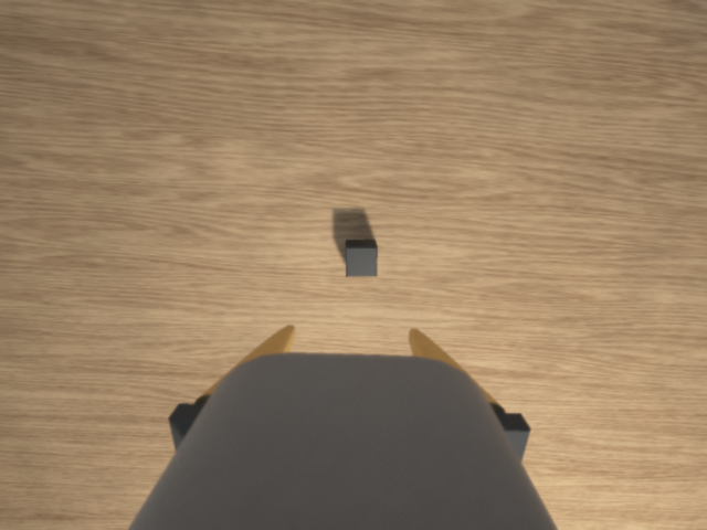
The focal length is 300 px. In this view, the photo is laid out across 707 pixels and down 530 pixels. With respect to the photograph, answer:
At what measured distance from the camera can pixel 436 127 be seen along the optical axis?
0.810ft

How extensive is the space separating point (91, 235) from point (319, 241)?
0.20 m

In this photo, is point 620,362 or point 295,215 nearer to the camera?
point 295,215

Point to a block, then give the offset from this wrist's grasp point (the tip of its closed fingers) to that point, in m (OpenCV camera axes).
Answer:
(361, 258), offset (0.008, -0.035, 0.120)

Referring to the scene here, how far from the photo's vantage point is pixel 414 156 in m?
0.25

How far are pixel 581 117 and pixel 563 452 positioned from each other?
0.37 metres

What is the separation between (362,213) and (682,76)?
0.889ft

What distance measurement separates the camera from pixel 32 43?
22.4 centimetres

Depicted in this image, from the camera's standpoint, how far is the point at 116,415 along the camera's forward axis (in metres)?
0.34

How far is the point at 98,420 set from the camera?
0.34 meters

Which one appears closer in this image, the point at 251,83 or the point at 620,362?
the point at 251,83

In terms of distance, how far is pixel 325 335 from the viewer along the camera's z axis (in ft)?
1.01

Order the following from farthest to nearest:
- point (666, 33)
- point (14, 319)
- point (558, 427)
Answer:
point (558, 427) > point (14, 319) > point (666, 33)

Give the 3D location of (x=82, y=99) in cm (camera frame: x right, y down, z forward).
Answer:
(-21.1, -12.8, 23.6)

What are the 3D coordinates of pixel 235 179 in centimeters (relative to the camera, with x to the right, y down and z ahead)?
(-10.0, -7.2, 25.7)

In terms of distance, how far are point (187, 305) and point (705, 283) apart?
50.4 cm

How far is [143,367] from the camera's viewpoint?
12.43 inches

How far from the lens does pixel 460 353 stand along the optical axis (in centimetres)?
31.7
